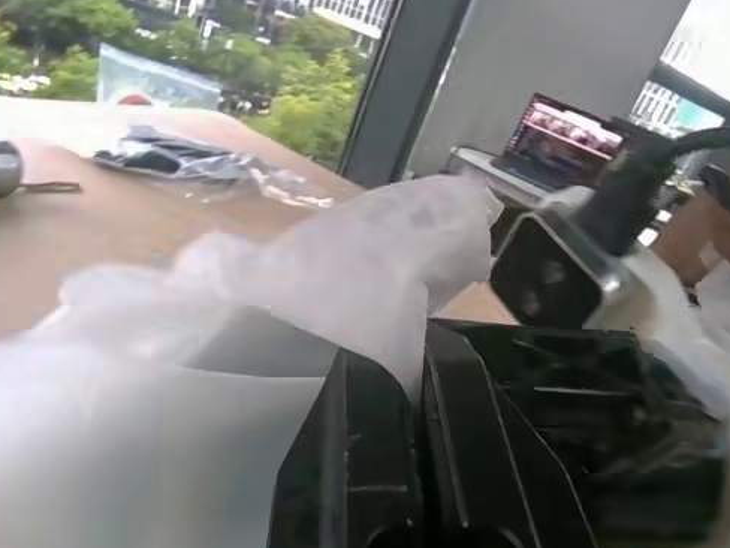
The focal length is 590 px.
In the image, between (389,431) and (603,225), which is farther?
(603,225)

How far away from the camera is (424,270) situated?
0.334 feet

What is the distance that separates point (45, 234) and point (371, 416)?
37.4 centimetres

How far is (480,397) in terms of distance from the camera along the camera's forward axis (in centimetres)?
7.2

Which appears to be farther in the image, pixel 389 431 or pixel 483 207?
pixel 483 207

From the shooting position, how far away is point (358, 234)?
112 millimetres

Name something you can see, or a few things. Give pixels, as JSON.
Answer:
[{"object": "bag", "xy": [90, 470]}]

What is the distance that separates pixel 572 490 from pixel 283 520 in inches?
1.20

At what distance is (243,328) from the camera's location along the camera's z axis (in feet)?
0.33

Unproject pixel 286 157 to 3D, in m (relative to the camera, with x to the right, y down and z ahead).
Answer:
(-0.100, -0.145, 0.744)

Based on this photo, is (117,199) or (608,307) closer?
(608,307)

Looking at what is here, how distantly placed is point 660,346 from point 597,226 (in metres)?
0.04

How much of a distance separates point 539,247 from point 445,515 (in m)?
0.15

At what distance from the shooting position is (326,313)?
0.09m

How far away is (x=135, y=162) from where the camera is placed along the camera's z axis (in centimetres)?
52.1

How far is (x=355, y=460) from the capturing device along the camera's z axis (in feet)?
0.20

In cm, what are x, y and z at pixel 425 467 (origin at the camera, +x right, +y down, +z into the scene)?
(0.7, 2.2, 6.5)

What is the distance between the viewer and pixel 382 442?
64 millimetres
